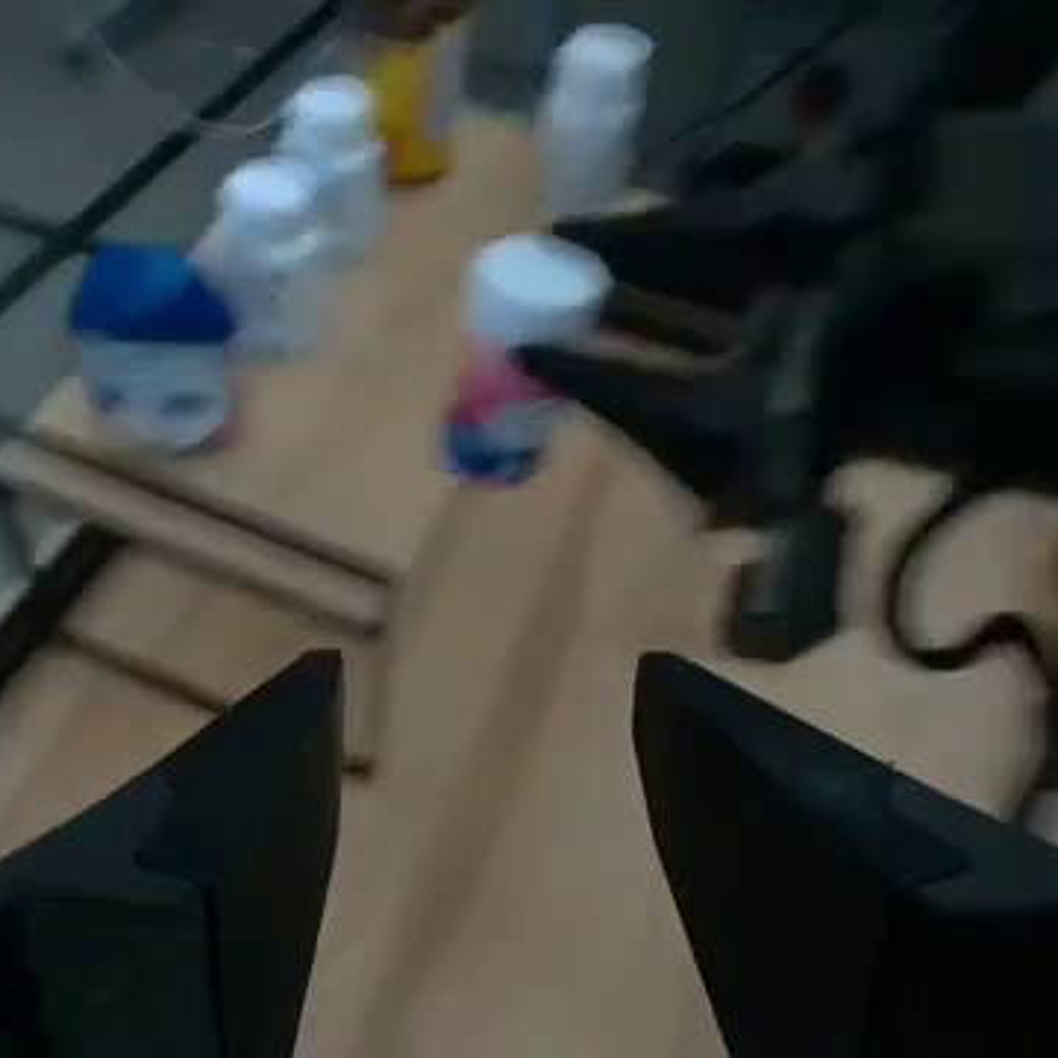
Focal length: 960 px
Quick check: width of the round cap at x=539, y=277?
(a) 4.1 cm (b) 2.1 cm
a
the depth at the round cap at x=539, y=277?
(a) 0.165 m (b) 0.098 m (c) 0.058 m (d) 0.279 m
d
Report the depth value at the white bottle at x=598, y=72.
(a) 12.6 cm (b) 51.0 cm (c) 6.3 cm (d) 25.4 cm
b
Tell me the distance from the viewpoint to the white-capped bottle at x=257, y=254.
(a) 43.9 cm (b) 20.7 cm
a
